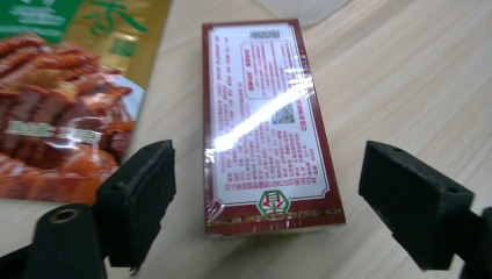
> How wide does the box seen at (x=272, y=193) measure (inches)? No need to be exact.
2 in
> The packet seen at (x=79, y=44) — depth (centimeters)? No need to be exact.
16 cm
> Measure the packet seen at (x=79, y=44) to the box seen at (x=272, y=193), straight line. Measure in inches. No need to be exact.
6 in
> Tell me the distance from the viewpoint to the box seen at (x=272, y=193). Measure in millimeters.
108 mm
